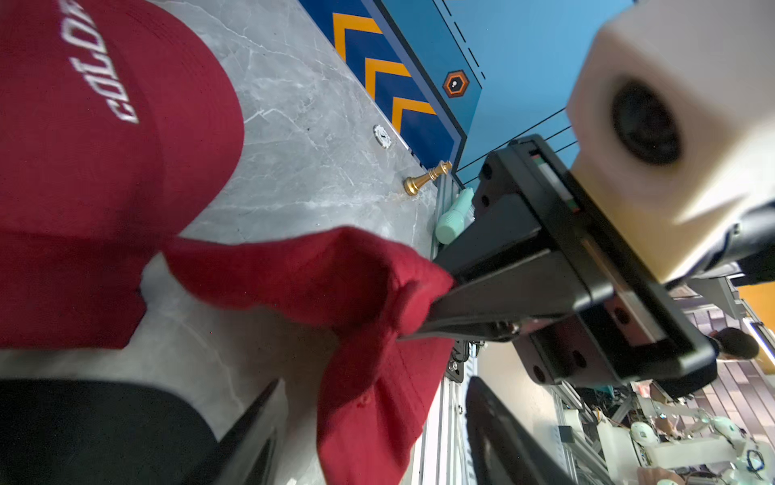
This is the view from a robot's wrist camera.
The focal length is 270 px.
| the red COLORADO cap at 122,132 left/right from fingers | Left 0.125 m |
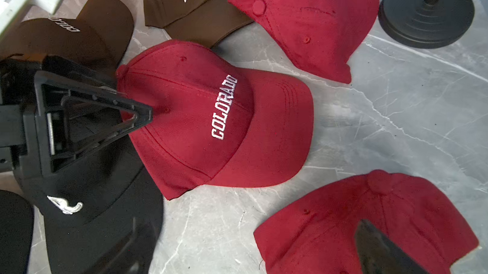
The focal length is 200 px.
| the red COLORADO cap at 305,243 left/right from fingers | Right 0.042 m |
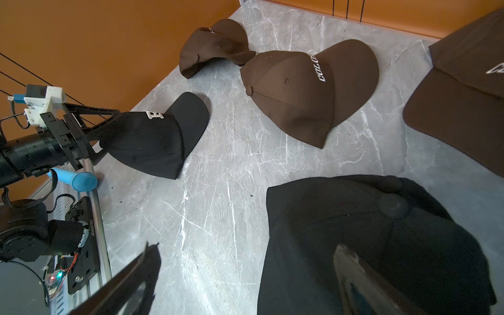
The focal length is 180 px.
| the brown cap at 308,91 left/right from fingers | Right 0.093 m |
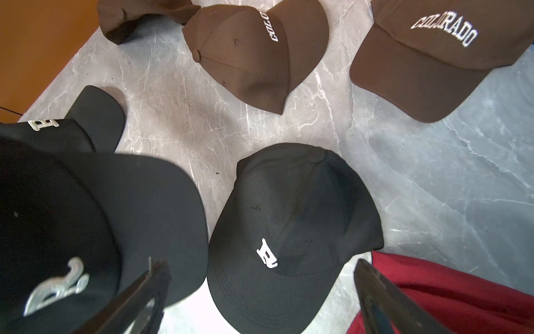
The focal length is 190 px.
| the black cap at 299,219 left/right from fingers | Right 0.035 m |
